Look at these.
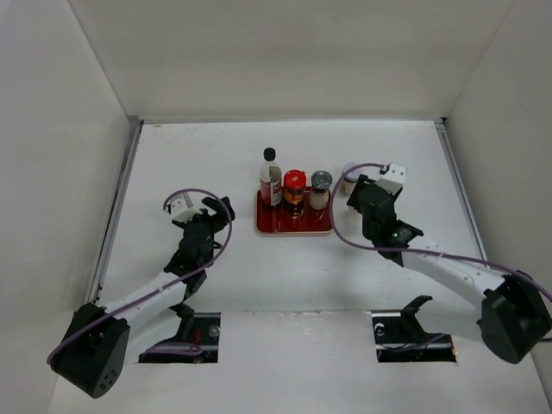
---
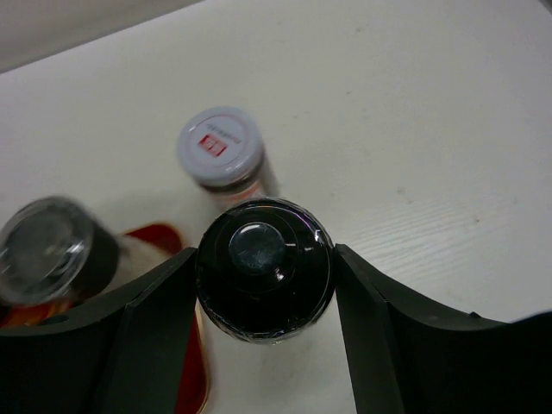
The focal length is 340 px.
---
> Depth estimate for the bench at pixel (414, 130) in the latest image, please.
About 32.7 cm.
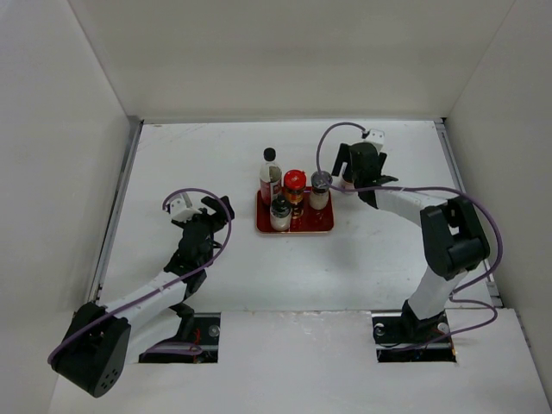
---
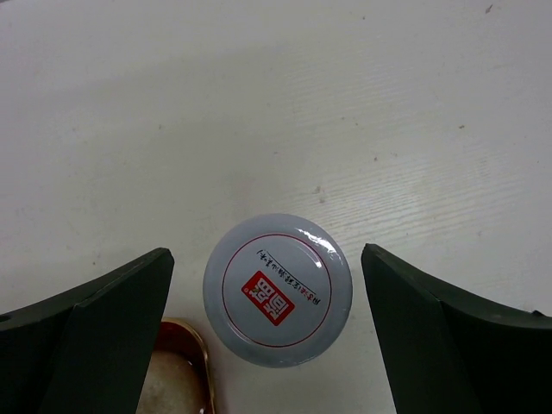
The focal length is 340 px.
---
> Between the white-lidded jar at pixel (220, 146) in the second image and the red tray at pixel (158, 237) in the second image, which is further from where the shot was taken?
The red tray.
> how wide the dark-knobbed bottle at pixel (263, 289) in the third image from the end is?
About 5.3 cm.
